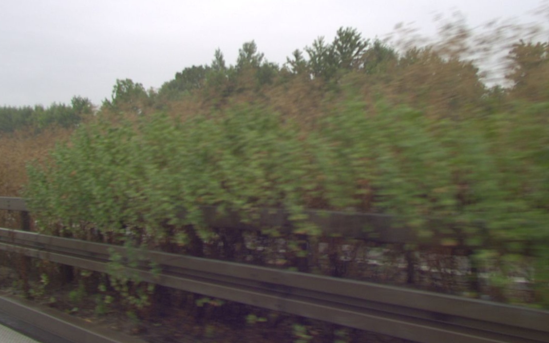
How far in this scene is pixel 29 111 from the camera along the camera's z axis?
242 feet

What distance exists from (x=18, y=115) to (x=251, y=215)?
82472 millimetres

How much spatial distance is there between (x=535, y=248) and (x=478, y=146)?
58 centimetres

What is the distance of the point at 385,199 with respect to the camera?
3.09m

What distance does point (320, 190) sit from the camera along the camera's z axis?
3537 millimetres

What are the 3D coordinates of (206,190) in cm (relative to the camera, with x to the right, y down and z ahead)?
(-54, 15, 409)

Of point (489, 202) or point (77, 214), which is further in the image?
point (77, 214)

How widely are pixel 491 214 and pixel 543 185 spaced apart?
339 millimetres

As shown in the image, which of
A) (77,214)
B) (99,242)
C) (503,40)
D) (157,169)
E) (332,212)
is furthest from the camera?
(99,242)

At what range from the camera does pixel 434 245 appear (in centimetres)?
288

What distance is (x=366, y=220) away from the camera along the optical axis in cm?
327

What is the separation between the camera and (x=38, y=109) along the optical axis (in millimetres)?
74799

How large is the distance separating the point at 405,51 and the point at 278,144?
121 centimetres

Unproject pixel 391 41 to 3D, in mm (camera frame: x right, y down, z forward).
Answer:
(880, -952, 3860)

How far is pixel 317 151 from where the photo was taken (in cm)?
367

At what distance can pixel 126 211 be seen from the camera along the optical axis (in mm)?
5120

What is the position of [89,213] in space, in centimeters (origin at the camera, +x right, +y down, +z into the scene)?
(-189, 42, 525)

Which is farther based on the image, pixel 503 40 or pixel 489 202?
pixel 503 40

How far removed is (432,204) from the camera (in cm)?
280

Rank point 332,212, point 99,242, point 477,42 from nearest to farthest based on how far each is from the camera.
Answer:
point 332,212, point 477,42, point 99,242

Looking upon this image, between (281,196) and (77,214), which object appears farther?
(77,214)

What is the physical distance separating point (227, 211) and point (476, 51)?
7.26ft

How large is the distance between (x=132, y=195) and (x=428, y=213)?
3073 mm
